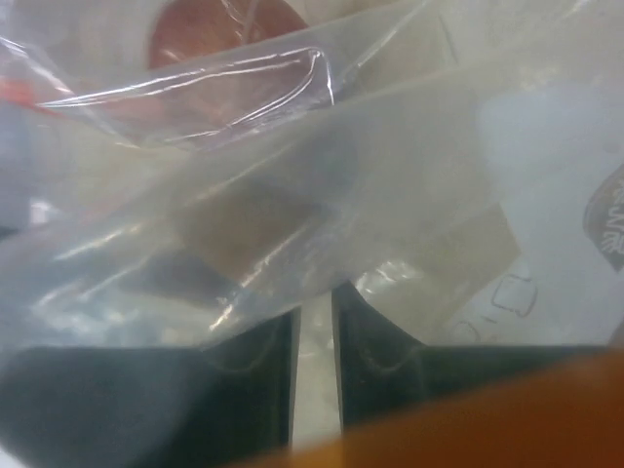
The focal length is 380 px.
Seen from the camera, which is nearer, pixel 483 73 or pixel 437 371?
pixel 437 371

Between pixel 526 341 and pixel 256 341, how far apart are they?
113 millimetres

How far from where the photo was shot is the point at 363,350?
0.077 metres

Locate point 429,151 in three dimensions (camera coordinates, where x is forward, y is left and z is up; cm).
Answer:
(14.3, -4.2, 3.3)

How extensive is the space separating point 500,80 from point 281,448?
0.428ft

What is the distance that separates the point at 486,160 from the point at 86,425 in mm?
140

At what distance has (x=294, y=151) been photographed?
0.148m

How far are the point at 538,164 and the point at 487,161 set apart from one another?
17 millimetres

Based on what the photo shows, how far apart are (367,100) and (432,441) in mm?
131

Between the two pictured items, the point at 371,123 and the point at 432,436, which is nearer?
the point at 432,436

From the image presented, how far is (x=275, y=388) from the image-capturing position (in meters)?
0.068

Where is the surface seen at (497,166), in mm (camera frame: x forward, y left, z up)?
(137, -64, 26)

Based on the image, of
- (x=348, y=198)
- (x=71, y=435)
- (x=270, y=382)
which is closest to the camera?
(x=71, y=435)

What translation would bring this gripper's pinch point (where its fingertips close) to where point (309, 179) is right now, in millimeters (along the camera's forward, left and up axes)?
(2, 2, 39)

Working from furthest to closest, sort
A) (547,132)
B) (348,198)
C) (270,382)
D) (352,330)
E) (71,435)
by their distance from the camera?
(348,198), (547,132), (352,330), (270,382), (71,435)

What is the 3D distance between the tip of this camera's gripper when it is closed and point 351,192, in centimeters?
3.7

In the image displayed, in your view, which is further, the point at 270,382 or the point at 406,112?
the point at 406,112

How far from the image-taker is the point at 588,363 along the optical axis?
33 millimetres

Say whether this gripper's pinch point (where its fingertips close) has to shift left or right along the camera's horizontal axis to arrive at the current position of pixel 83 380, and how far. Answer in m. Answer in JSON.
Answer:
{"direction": "left", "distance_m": 0.019}

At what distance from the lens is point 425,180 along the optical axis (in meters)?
0.147

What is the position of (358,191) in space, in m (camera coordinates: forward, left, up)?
(0.152, -0.016, 0.019)

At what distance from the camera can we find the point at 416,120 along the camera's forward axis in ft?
0.467

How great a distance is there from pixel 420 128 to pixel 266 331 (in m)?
0.096

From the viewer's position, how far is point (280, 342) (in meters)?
0.084

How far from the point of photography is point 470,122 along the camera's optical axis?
0.136 meters

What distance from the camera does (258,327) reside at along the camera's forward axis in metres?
0.095
